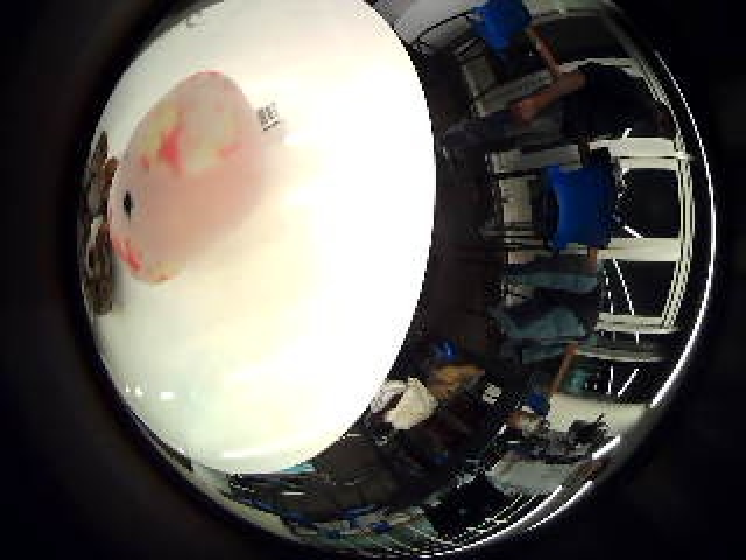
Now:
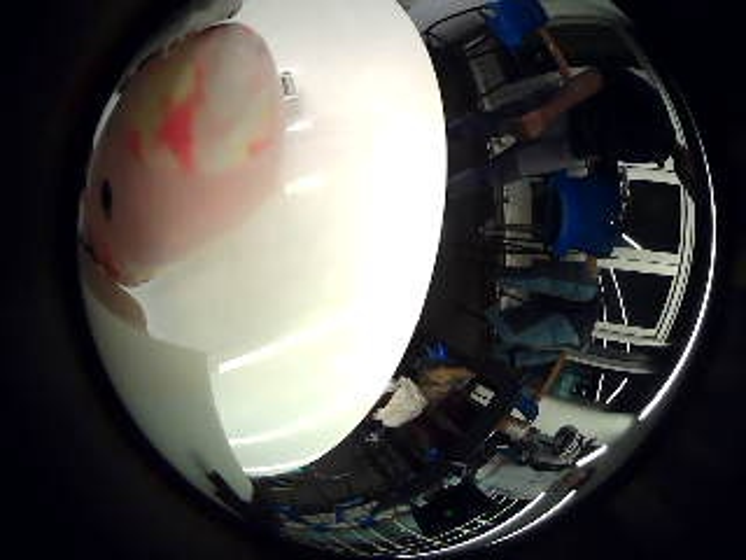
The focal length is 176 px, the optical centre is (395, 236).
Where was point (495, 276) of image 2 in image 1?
[498, 275]
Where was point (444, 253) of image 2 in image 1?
[445, 254]
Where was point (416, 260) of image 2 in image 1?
[412, 249]
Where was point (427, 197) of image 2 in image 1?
[420, 196]
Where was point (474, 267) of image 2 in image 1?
[476, 267]
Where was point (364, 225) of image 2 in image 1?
[368, 219]
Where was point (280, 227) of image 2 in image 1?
[302, 222]
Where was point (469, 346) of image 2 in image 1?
[476, 346]
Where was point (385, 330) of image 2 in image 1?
[389, 310]
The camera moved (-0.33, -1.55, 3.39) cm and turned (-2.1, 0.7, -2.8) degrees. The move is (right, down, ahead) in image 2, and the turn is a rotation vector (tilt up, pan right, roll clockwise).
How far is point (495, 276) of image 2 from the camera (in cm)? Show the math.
Match in image 1: (498, 275)
Lens distortion: too large to triangulate
Estimated depth ≈ 107.3 cm
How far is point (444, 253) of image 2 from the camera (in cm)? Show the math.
Match in image 1: (445, 254)
Lens distortion: small
Without the rotation = (445, 254) rotated by (2.1, -0.7, 2.8) degrees = (442, 250)
Disparity in y = 250 - 253 = -3 px, too small to triangulate
Estimated depth ≈ 137.5 cm
